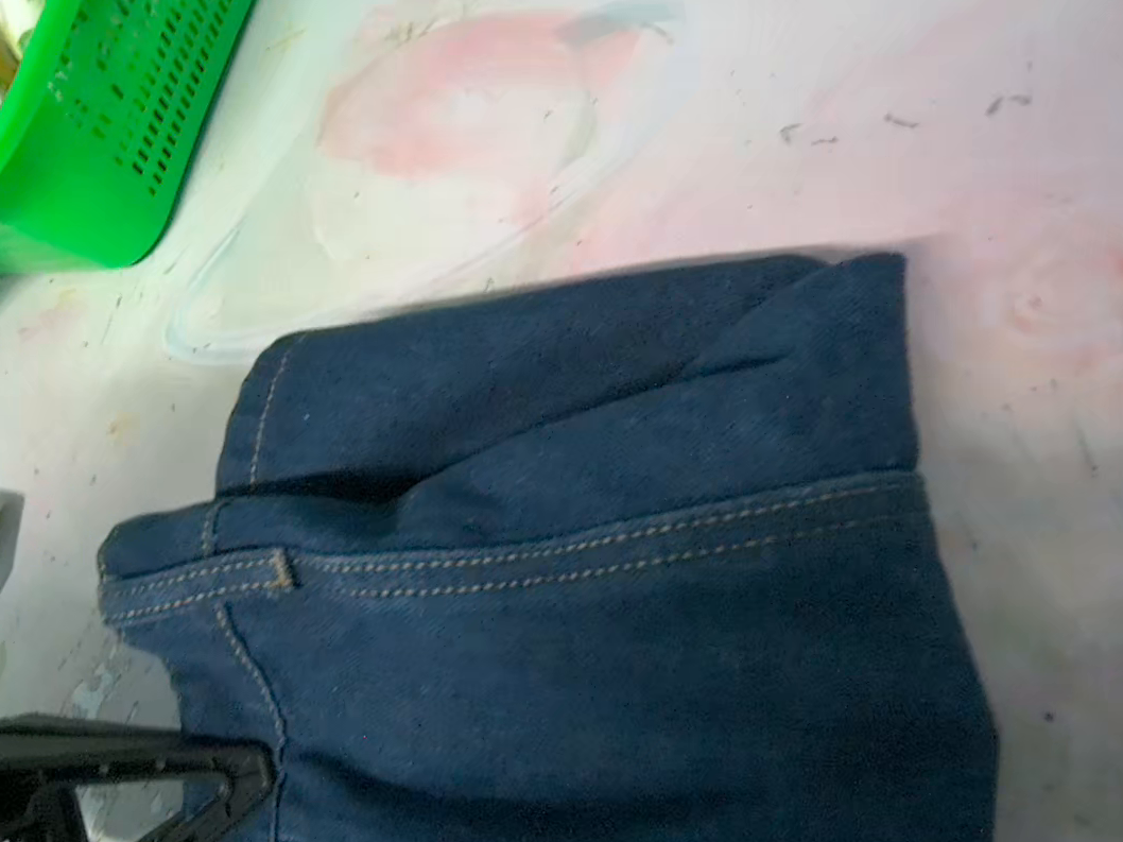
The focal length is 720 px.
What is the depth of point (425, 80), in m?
0.32
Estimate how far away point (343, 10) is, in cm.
37.5
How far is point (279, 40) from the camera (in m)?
0.40
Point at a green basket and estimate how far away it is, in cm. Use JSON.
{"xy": [63, 193], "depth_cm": 35.3}
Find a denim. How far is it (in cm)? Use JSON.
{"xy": [551, 583], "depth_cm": 17.9}
